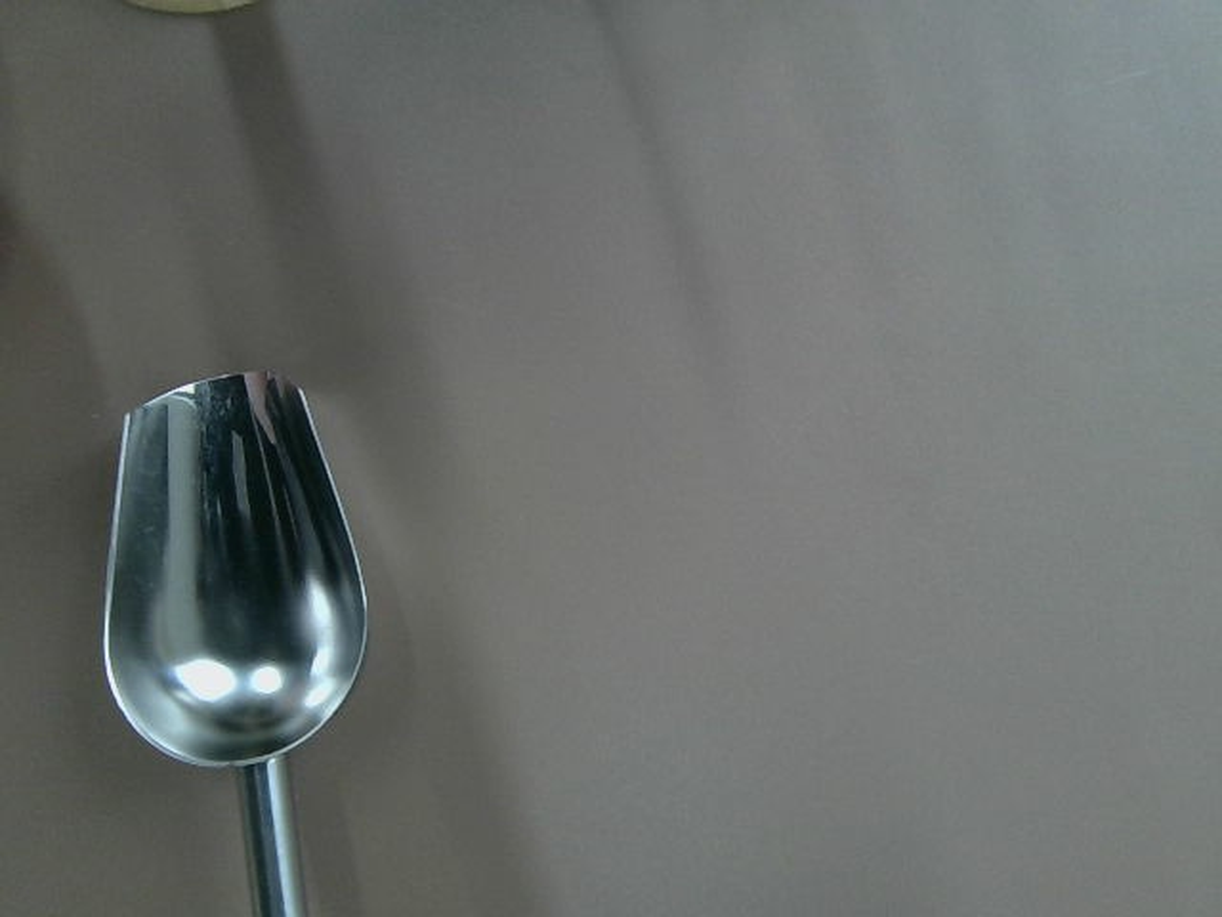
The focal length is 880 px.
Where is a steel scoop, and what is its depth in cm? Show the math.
Location: (235, 591)
Edges: (106, 635), (363, 650)
Apparent size = sqrt((363 - 106)**2 + (650 - 635)**2) = 257 px
Physical size ~ 9.6 cm
Distance from the camera = focal length * physical size / apparent size = 880 * 9.6 / 257 = 32.9 cm
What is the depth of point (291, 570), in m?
0.34
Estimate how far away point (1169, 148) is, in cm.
36.2
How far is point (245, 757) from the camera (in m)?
0.32
